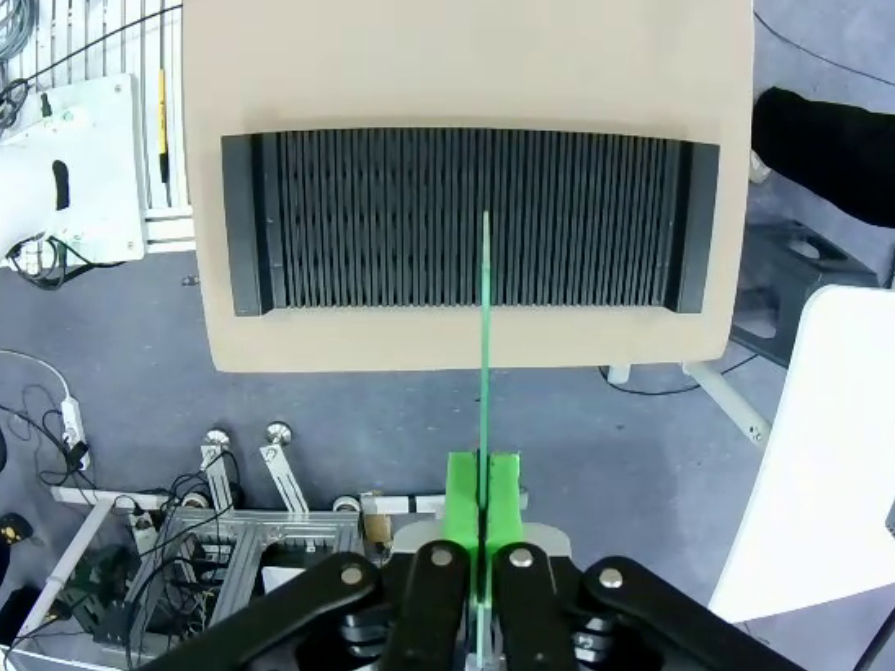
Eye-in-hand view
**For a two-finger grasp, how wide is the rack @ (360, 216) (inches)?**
7.0in.

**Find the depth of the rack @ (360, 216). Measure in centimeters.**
56.0cm.

